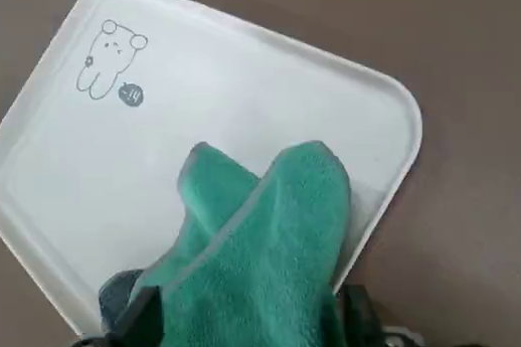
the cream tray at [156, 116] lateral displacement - 7.6cm to the left
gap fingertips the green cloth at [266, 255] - 1.6cm
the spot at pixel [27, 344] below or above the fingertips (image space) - below
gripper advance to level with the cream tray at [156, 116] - 12.6cm
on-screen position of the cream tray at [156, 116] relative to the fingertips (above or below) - above
